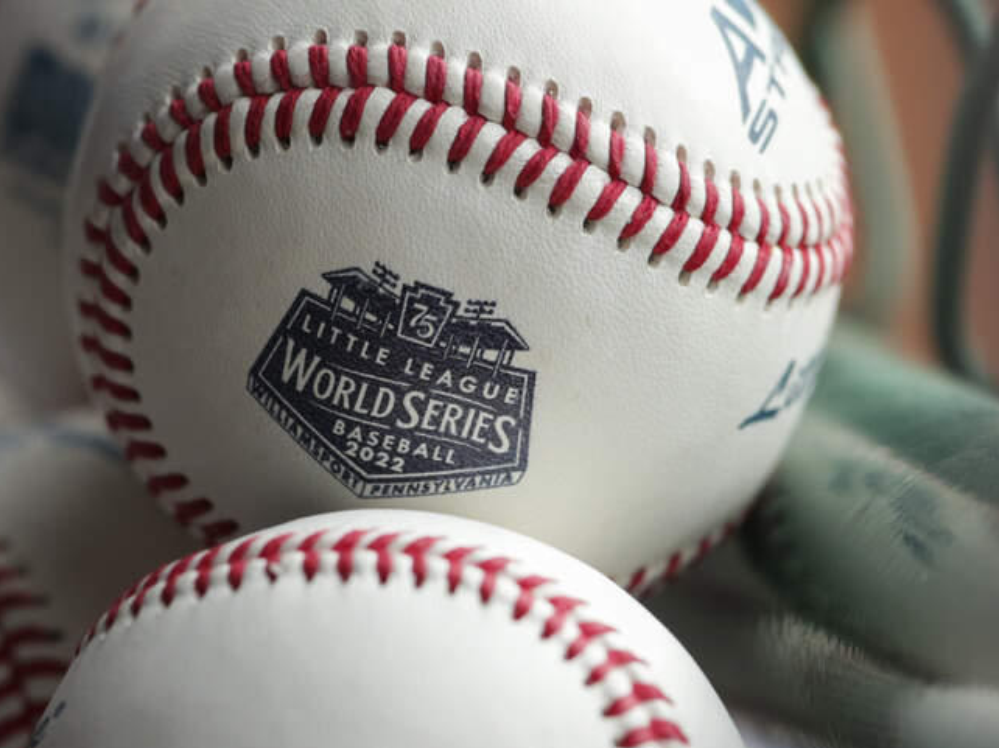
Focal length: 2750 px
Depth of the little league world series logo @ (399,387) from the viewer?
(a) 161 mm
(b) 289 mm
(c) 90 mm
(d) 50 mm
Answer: (b) 289 mm
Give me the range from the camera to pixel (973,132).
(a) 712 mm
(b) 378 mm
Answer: (b) 378 mm
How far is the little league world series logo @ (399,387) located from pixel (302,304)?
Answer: 14 mm
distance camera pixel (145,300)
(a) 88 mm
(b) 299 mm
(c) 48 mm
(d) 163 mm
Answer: (b) 299 mm
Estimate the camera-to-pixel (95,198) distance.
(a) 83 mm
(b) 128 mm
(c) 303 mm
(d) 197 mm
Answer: (c) 303 mm
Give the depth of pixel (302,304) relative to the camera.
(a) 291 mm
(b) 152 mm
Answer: (a) 291 mm
